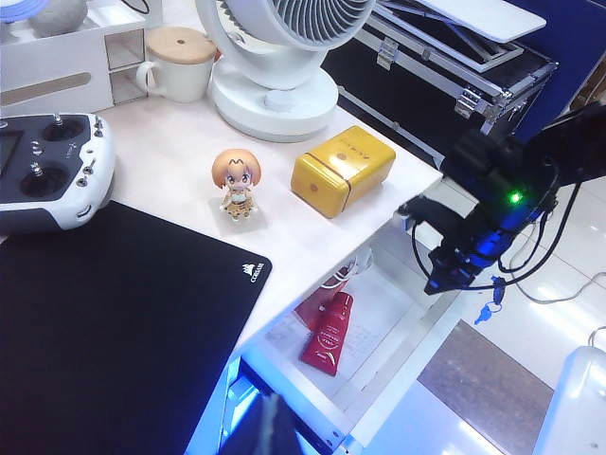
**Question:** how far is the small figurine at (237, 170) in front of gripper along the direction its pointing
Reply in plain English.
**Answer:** Depth-wise, along the approach, the small figurine at (237, 170) lies in front of the fingers by 38.5 centimeters.

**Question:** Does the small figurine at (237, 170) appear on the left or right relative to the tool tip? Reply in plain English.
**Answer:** The small figurine at (237, 170) is positioned to the gripper's left.

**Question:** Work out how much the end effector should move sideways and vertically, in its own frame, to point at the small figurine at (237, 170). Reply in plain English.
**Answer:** To line the gripper up with the small figurine at (237, 170) in its own frame, it should move 7.7 centimeters left and 9.5 centimeters down.

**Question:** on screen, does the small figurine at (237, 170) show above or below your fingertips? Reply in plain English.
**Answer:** In the image, the small figurine at (237, 170) is above the fingertips.

